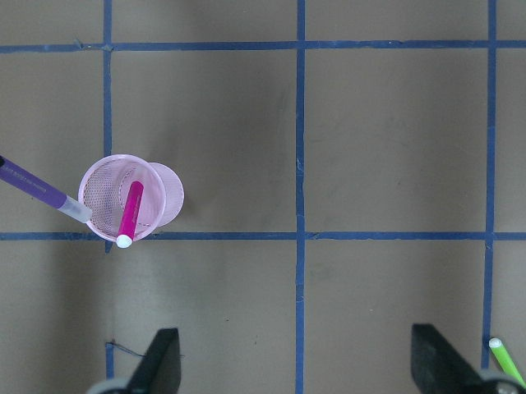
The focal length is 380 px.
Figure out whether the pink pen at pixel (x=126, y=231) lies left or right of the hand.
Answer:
left
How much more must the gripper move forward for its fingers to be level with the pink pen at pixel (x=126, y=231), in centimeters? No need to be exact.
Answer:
22
